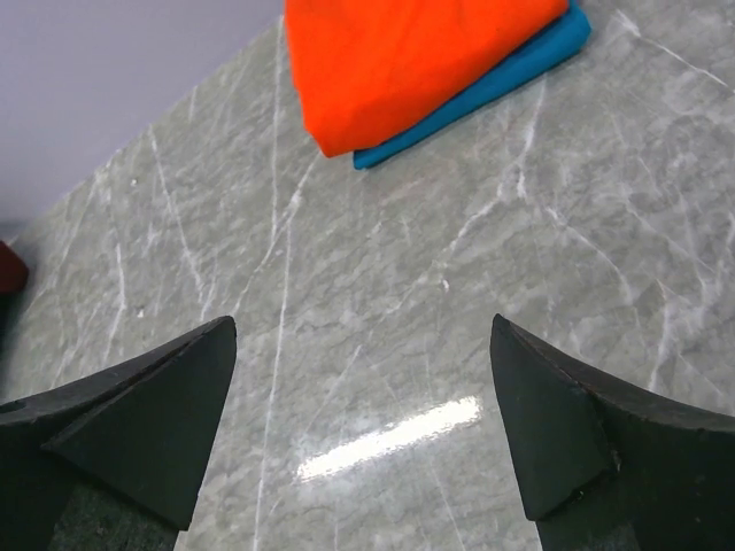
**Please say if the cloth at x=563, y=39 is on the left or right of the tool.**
right

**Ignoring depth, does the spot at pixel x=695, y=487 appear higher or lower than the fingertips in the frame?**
lower

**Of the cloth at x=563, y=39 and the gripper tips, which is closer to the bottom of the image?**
the gripper tips

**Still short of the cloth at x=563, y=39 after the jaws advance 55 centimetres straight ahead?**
no

